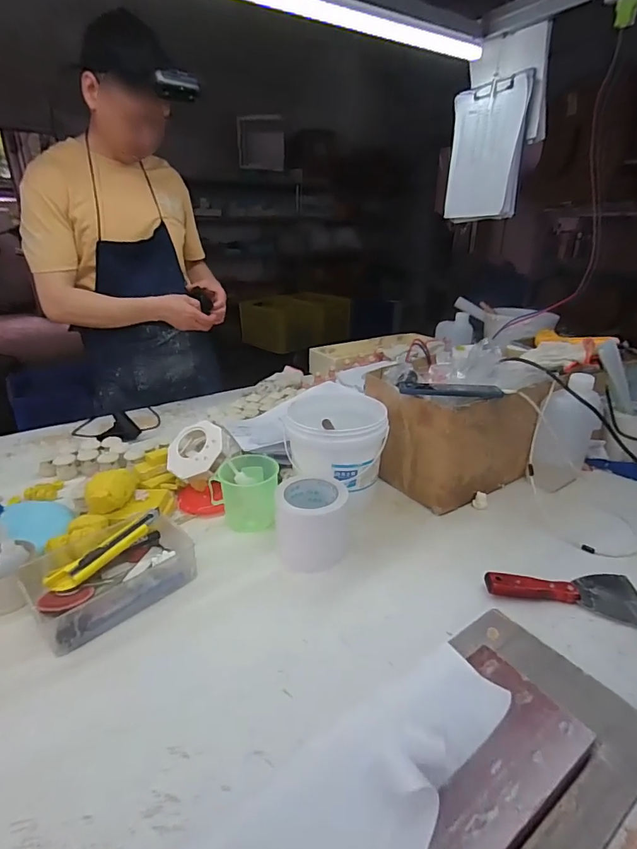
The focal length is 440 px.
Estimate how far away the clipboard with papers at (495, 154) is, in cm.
117.5
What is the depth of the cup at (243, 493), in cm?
76.4
